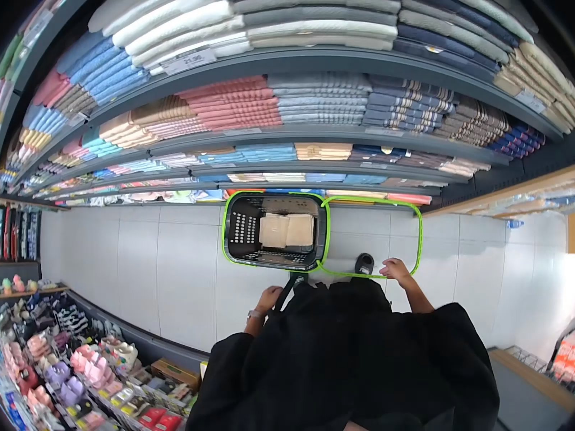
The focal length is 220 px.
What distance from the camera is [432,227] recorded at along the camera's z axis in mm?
1447

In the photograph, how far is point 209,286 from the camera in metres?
1.543

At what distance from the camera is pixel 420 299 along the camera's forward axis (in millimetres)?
459

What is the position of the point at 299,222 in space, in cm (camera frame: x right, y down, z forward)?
(7.8, 4.4, 139.3)

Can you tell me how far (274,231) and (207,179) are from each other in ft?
1.837

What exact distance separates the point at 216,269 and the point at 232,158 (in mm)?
1017

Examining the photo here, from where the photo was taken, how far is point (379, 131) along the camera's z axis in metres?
0.489

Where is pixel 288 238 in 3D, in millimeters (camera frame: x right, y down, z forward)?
(8, 145, 1409)

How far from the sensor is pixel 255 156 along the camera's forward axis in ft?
2.532

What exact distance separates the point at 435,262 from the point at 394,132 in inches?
54.69

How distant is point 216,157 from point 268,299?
0.547 meters

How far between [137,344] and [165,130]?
1808 millimetres

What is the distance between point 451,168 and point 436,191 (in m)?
0.346

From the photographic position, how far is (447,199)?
0.909 m

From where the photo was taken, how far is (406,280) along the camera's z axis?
1.763 feet

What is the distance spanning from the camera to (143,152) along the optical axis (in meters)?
0.623

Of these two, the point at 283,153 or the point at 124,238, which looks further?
the point at 124,238

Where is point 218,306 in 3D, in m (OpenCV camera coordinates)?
(-0.522, 0.677, 1.498)

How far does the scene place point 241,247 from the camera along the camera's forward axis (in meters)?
1.298
